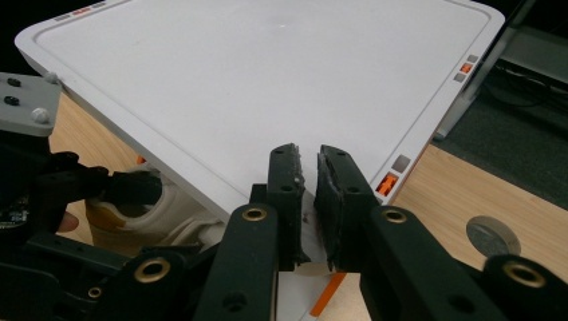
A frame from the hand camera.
- Work out whether point [311, 159] or point [164, 103] is the more distant one. Tell me briefly.
- point [164, 103]
- Find the distance between point [367, 131] and the camera. Tell me briefly.
- 137 millimetres, roughly.
- Please report the distance between the lens and point [165, 159]. Tell me briefly.
- Point [165, 159] sits about 118 millimetres away.
